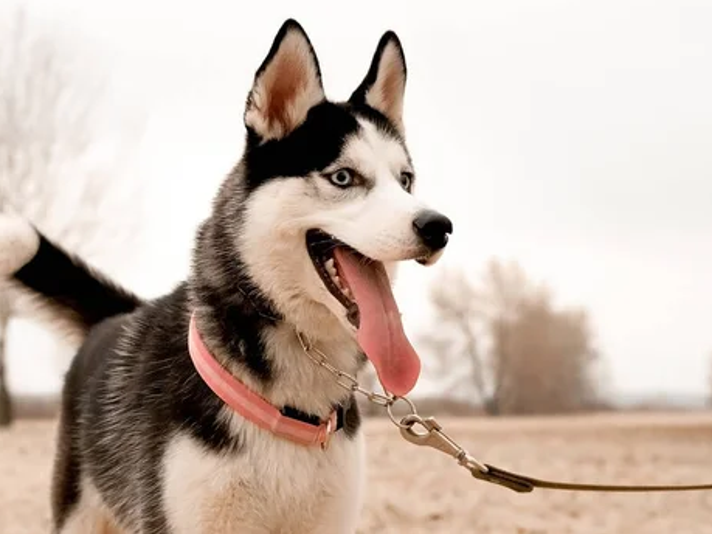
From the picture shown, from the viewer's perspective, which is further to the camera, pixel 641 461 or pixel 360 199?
pixel 641 461

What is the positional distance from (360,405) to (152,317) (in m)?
0.91

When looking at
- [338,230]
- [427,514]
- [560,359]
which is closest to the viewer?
[338,230]

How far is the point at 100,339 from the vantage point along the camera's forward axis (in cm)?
389

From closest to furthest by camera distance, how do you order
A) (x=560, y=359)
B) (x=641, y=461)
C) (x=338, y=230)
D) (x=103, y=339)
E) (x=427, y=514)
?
1. (x=338, y=230)
2. (x=103, y=339)
3. (x=427, y=514)
4. (x=641, y=461)
5. (x=560, y=359)

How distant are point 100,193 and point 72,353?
1458 cm

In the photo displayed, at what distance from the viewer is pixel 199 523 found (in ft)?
9.13

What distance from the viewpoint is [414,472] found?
1040cm

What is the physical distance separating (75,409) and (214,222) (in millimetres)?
1315

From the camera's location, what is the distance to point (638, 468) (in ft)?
38.2

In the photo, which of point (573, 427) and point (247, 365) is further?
point (573, 427)

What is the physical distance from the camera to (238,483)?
279 cm

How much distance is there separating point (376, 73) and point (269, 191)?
0.78 m

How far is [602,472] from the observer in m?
11.0

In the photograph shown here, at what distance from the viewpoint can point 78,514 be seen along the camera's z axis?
3.64 metres

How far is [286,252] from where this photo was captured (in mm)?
2820

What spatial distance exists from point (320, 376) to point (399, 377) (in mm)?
284

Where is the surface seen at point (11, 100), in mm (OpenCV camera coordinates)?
(-7179, -3478, 18360)

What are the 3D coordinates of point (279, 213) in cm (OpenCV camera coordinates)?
(-24, -17, 281)

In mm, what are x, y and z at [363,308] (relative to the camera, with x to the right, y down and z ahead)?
(24, 126, 2743)

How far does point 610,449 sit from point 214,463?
1248 centimetres

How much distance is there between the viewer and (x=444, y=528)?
296 inches
